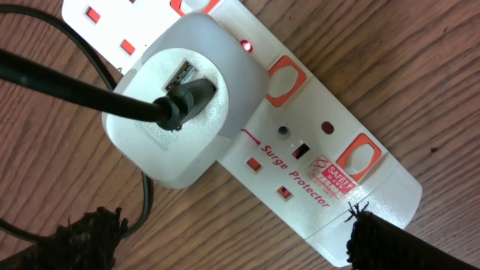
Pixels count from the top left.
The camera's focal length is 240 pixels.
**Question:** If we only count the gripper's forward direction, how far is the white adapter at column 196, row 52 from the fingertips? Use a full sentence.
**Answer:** The gripper's remaining advance to be level with the white adapter at column 196, row 52 is 15 millimeters.

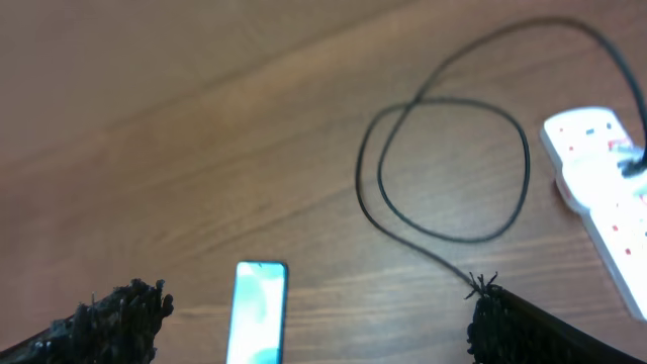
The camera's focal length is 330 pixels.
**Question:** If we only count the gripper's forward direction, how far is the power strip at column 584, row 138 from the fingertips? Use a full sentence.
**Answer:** The gripper's remaining advance to be level with the power strip at column 584, row 138 is 252 millimeters.

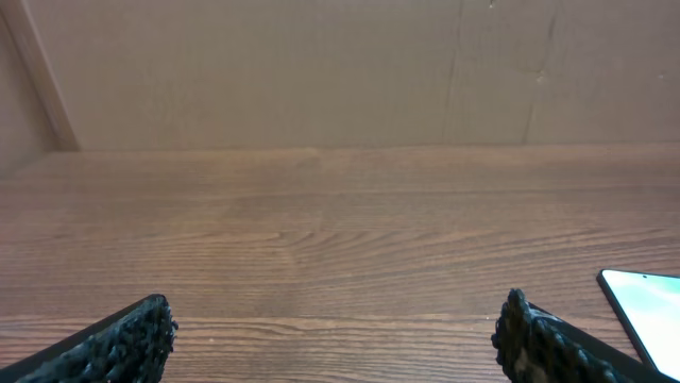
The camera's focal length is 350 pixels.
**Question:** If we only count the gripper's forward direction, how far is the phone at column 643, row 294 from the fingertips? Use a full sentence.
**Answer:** The gripper's remaining advance to be level with the phone at column 643, row 294 is 160 millimeters.

